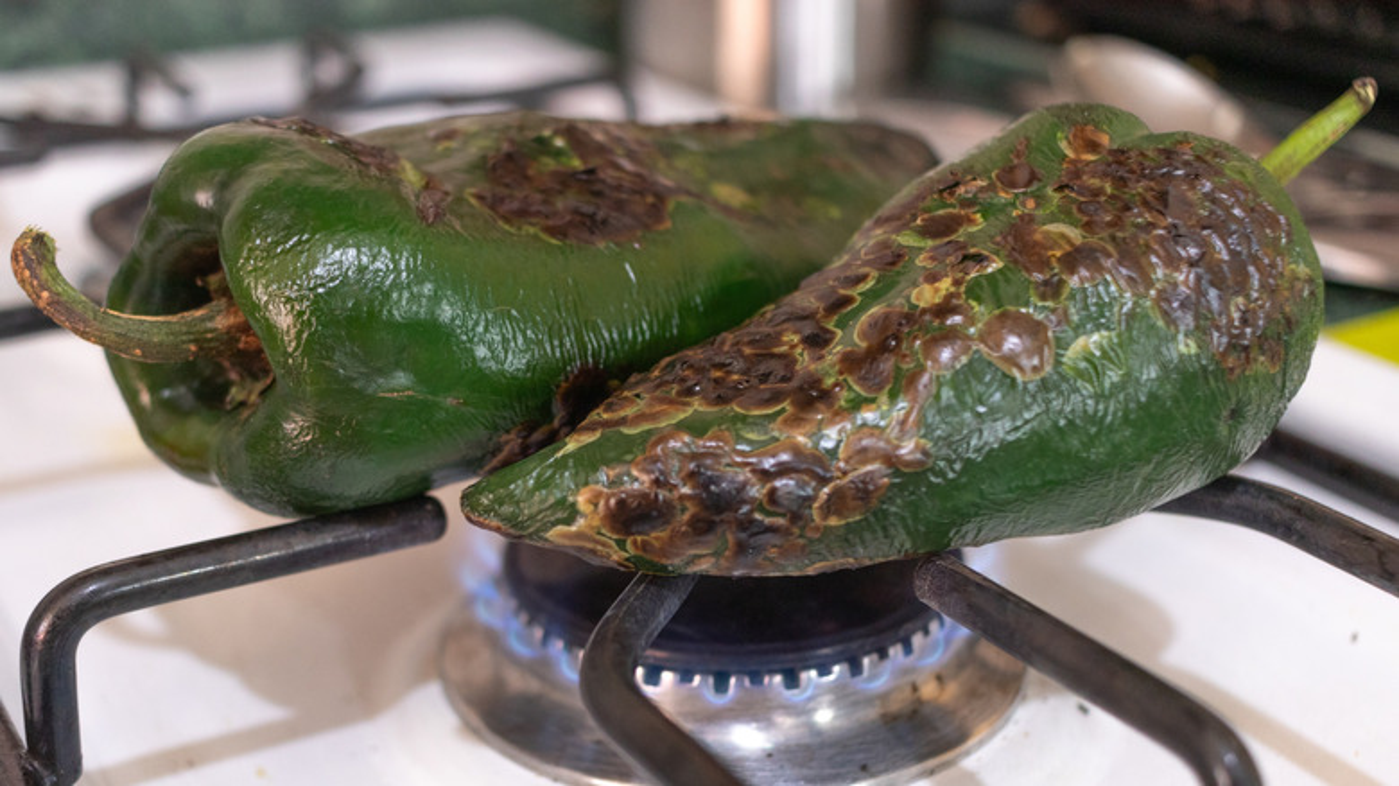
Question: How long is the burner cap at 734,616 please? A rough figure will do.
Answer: 0.06 m

